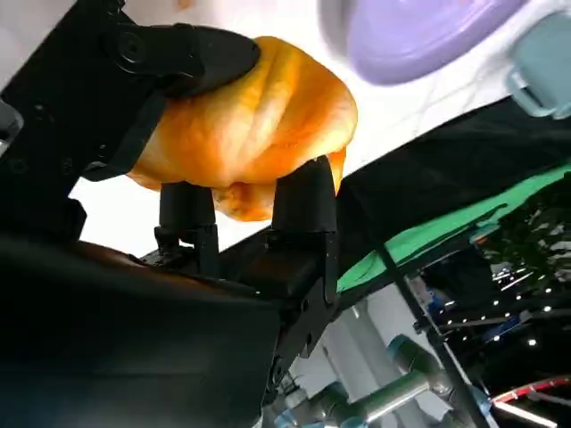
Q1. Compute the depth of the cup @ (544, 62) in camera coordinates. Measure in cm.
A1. Close to 38.4 cm.

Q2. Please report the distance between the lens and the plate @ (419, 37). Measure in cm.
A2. Roughly 27.7 cm.

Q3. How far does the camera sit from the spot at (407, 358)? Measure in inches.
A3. That's 47.7 in.

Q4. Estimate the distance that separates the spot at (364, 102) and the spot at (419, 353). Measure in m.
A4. ~1.111 m

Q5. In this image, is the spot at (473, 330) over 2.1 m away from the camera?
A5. yes

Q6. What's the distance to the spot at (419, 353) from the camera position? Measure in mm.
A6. I'd estimate 1212 mm.

